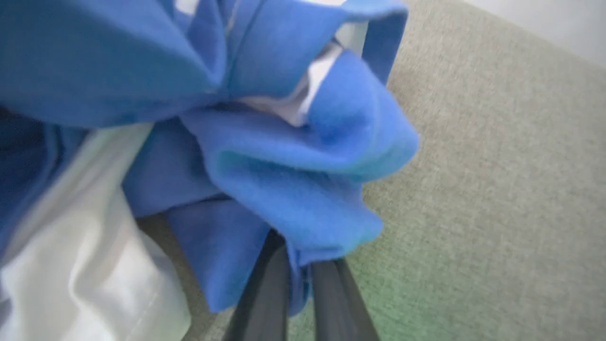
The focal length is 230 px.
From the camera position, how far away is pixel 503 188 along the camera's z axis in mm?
129

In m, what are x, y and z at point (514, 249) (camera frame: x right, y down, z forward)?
(0.112, 0.042, 0.117)

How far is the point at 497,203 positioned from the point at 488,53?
0.124 metres

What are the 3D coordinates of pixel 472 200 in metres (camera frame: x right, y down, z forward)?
(0.094, 0.017, 0.125)

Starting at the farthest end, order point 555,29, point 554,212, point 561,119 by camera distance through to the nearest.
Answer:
point 555,29
point 561,119
point 554,212

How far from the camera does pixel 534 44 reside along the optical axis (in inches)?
7.35

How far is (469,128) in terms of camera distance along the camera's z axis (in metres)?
0.143

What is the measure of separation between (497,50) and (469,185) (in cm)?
12.9

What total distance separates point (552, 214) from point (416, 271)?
94mm

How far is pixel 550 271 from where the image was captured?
0.115 meters

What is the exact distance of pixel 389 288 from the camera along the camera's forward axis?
0.106m

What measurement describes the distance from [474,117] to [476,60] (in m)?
0.055

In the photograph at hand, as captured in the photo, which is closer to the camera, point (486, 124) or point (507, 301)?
point (507, 301)

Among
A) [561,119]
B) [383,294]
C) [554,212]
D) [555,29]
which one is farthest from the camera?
[555,29]

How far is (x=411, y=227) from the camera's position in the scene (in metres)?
0.116

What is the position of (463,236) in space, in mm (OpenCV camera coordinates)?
(83, 34, 117)

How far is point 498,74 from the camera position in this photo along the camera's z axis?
16.5 cm

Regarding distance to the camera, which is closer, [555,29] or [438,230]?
[438,230]

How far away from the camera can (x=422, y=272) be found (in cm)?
11.0

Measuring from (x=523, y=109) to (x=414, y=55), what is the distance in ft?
0.274

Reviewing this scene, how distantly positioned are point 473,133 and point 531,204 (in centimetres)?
5.1

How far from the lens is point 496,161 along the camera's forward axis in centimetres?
13.5

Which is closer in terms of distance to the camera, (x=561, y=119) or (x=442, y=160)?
(x=442, y=160)
